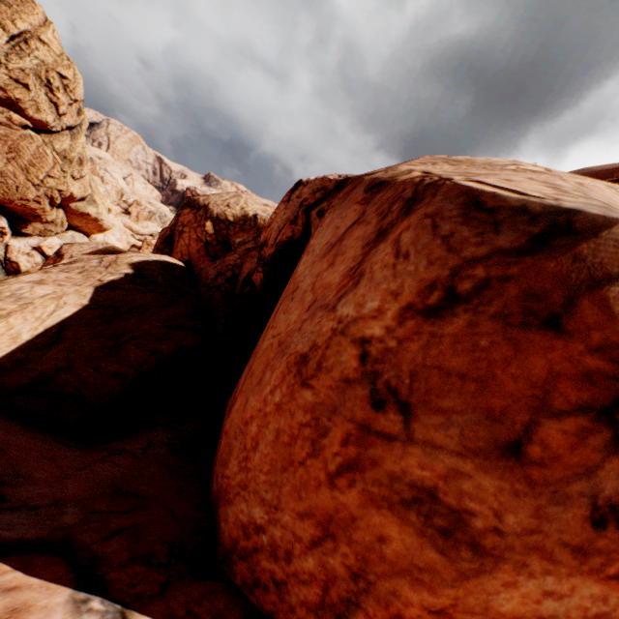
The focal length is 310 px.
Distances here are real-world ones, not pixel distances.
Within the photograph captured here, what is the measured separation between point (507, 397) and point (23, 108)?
54796mm

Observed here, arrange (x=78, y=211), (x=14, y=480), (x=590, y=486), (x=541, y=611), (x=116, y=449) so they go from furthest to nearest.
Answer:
(x=78, y=211) > (x=116, y=449) > (x=14, y=480) > (x=541, y=611) > (x=590, y=486)

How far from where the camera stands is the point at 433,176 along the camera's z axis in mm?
5188

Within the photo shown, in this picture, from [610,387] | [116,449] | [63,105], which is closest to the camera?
[610,387]

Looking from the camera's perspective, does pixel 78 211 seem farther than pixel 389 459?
Yes

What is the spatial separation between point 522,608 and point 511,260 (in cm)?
376

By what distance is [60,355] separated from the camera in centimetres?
1000

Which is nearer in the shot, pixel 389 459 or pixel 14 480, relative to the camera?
pixel 389 459

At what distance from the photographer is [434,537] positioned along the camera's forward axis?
339 cm

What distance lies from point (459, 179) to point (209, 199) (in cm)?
2091

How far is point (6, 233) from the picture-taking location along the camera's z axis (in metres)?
39.3

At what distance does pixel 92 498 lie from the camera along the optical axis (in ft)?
19.3

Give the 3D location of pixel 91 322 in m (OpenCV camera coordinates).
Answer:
(-7.96, 0.48, 11.29)

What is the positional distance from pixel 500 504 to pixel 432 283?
2.38 meters

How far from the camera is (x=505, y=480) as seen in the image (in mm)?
3109

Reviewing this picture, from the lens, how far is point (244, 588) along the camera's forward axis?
16.7 ft

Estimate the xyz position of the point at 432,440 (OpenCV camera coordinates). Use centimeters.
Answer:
(135, 143, 338)

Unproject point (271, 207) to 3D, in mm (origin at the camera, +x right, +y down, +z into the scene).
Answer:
(-2808, -7500, 22750)

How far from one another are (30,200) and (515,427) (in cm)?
5122

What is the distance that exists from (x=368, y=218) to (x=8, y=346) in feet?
37.9

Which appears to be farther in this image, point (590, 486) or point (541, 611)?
point (541, 611)

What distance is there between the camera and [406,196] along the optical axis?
16.4 ft

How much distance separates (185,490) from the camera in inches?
285
